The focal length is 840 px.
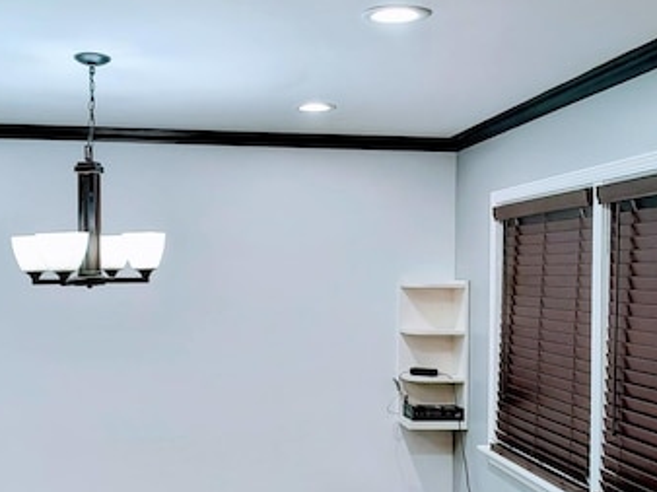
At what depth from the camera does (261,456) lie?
4440mm

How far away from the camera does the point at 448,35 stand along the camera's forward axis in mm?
2675

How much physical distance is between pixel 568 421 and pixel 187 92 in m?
2.02

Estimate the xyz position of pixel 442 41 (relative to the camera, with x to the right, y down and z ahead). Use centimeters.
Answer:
(36, -65, 274)

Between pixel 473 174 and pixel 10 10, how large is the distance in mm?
2721

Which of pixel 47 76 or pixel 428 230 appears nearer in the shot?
pixel 47 76

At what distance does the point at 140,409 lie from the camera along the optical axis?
432 cm

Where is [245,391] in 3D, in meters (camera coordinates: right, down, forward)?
(-0.44, 0.78, 4.43)

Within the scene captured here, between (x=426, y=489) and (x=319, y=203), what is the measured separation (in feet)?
5.41

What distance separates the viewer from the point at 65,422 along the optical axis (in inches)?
167

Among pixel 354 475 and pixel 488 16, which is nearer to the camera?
pixel 488 16

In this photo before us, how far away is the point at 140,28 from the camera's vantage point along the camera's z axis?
8.27 feet

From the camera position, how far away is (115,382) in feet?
14.1

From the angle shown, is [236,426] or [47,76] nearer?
[47,76]

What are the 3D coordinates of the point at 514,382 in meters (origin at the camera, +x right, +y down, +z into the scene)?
(0.83, 0.62, 3.95)

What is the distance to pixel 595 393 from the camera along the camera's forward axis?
10.5 feet

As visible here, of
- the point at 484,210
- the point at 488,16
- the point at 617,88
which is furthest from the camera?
the point at 484,210

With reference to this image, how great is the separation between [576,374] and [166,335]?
2.05 metres

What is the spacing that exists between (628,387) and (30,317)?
9.34 feet

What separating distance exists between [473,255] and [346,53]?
180cm

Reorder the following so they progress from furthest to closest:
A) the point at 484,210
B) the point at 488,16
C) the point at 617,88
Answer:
the point at 484,210 → the point at 617,88 → the point at 488,16

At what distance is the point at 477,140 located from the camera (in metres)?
4.38

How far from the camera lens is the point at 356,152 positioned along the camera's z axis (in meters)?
4.58
